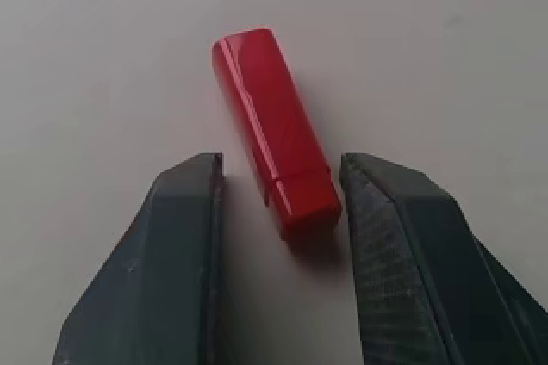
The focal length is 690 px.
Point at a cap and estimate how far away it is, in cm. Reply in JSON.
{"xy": [273, 131], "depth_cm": 9.9}
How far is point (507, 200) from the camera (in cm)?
10.3
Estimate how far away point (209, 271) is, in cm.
7.1
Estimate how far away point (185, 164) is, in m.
0.095
